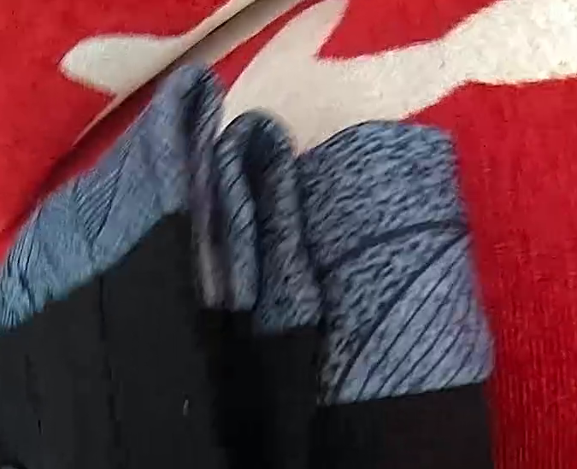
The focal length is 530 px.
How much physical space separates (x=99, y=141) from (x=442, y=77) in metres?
0.216

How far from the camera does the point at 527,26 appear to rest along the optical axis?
0.111m

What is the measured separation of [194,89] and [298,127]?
0.061 m

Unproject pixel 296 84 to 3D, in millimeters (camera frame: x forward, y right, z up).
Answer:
(168, 3, 50)

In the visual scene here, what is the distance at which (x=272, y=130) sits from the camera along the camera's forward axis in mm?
112

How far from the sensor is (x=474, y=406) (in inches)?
3.49

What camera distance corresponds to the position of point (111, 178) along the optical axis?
11.4cm

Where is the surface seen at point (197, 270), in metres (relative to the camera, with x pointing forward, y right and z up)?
(0.095, -0.016, -0.006)

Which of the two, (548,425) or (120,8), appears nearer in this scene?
(548,425)

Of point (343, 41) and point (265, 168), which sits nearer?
point (265, 168)

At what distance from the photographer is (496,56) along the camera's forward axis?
11.6cm

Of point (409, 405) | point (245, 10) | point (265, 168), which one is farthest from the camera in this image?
point (245, 10)

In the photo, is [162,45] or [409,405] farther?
[162,45]

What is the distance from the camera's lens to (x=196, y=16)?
0.175m

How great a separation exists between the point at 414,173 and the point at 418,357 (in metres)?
0.036

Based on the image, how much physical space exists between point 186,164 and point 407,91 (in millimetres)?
67

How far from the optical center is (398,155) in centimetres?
10.2

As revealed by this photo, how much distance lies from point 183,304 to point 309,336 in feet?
0.079

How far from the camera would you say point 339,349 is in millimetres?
91

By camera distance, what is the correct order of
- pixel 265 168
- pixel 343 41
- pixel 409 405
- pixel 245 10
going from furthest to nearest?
pixel 245 10 > pixel 343 41 > pixel 265 168 > pixel 409 405

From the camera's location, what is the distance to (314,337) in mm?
92

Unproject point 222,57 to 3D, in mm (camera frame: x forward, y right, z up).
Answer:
(209, -26, 74)

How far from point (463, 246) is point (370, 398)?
0.035 meters
